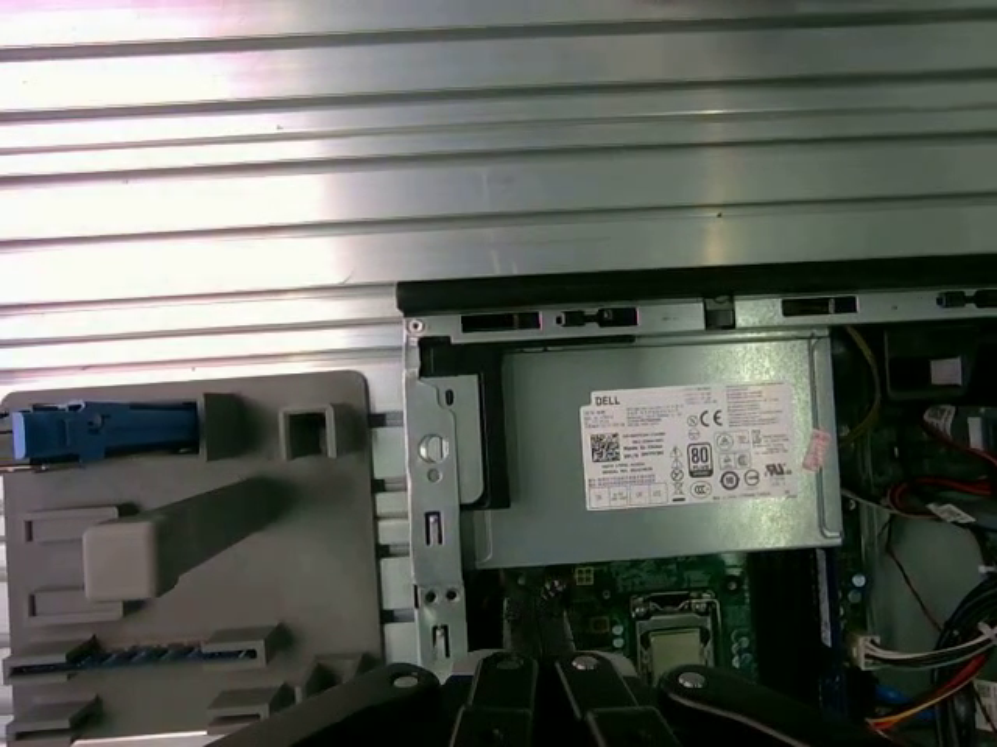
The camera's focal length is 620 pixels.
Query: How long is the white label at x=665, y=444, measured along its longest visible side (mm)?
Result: 77 millimeters
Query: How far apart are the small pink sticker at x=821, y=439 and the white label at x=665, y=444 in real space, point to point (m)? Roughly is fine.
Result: 0.06 meters
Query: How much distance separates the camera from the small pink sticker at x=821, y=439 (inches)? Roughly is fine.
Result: 9 inches
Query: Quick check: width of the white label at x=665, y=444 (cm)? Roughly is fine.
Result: 4 centimeters
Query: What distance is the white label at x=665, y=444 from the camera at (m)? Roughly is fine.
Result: 0.22 meters
